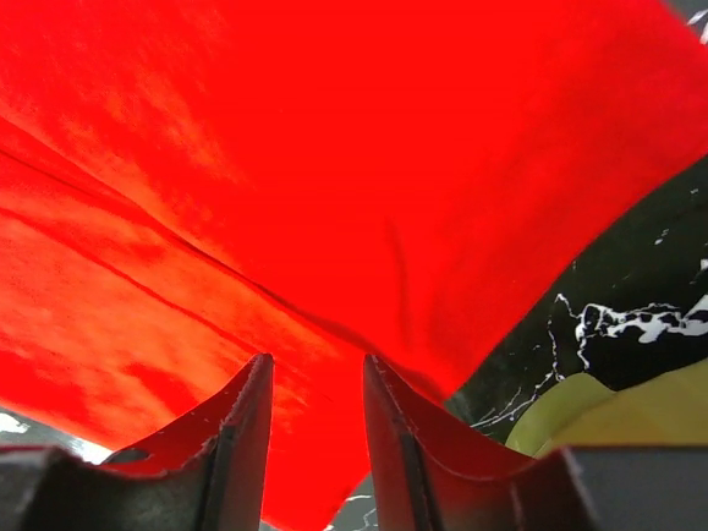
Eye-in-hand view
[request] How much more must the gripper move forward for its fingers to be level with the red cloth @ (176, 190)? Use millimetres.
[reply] About 47 mm
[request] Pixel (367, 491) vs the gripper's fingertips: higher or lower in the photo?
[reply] Lower
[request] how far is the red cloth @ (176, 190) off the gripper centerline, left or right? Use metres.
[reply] Left by 0.05 m
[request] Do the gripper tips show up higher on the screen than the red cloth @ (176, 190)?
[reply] No
